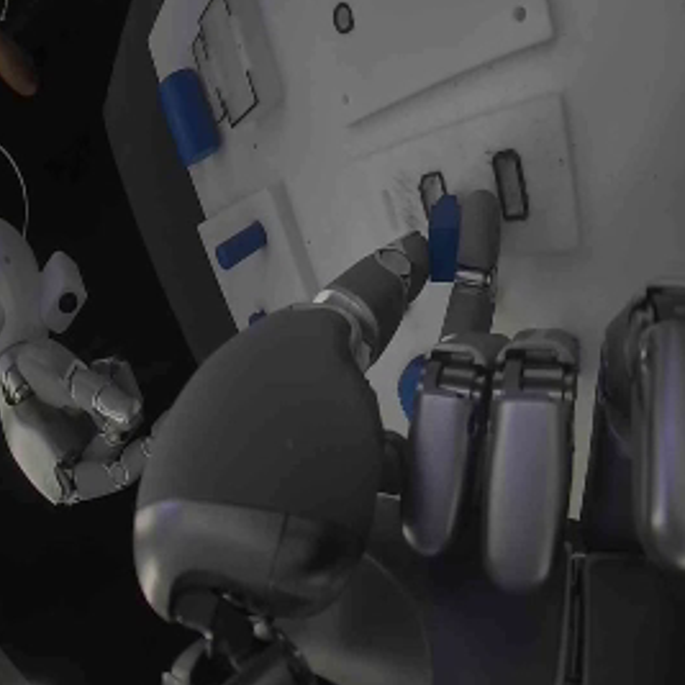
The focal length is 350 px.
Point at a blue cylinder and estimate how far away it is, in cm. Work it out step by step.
Pixel: (183, 98)
Opposite edges: (174, 72), (202, 157)
Size in pixels = √((202 - 174)² + (157 - 72)²) = 89 px
Actual size ≈ 6.0 cm
Depth = focal length × actual size / size in pixels = 350 × 6.0 / 89 = 23.6 cm
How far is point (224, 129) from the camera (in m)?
0.247
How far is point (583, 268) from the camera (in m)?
0.135
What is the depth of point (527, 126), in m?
0.120
